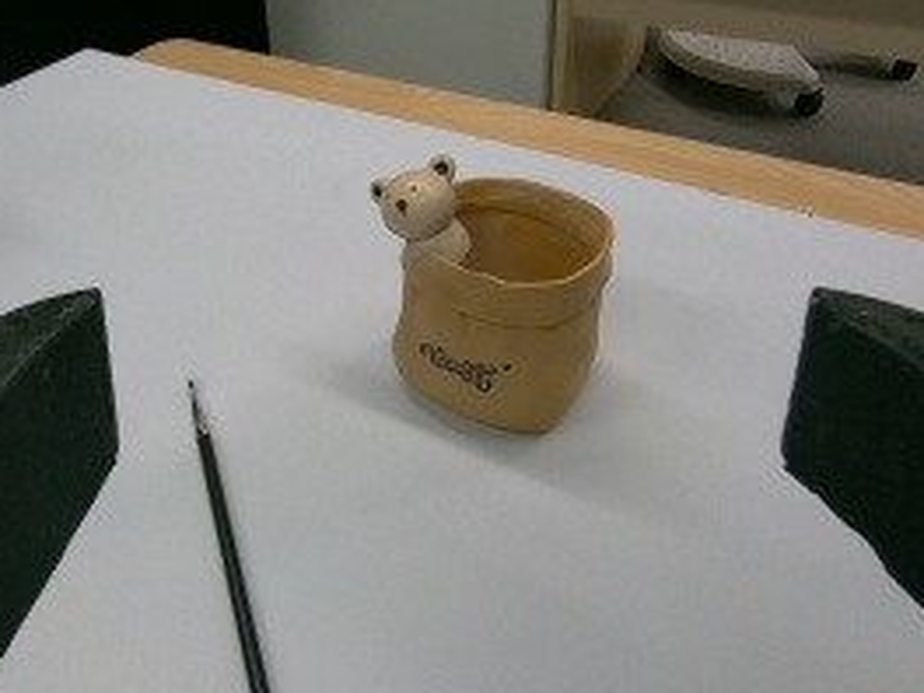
Could you tell me whether the small tan pouch-shaped pot would fit into a gap 10 cm wide?
a. No
b. Yes
Answer:
b
